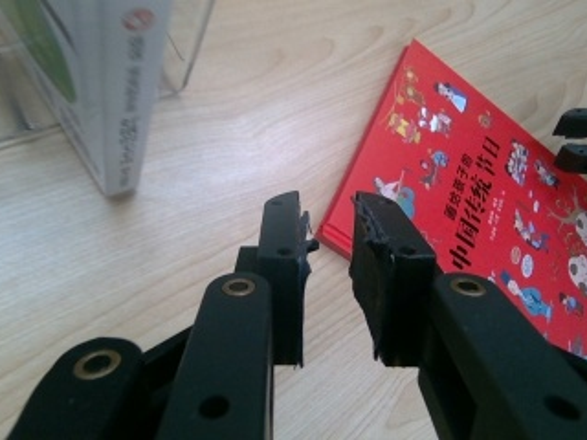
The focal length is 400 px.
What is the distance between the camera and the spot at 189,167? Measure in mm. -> 210 mm
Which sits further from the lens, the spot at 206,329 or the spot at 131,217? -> the spot at 131,217
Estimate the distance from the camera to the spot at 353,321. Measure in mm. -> 226 mm
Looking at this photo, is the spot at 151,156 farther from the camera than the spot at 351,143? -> no
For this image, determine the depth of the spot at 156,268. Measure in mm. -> 191 mm
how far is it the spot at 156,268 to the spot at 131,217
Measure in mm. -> 28 mm
